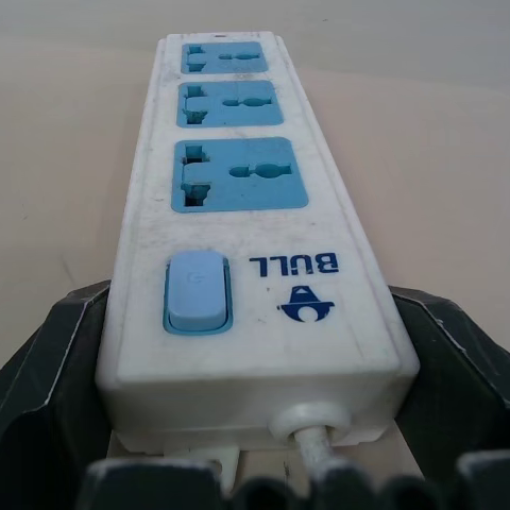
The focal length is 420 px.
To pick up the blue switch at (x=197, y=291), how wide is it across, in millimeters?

12 mm

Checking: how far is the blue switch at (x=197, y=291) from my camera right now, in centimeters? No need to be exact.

8 cm

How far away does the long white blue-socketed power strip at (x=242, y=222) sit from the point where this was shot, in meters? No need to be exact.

0.09 m

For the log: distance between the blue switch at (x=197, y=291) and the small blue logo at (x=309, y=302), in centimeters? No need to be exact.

2 cm

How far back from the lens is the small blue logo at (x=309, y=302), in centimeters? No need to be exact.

8 cm

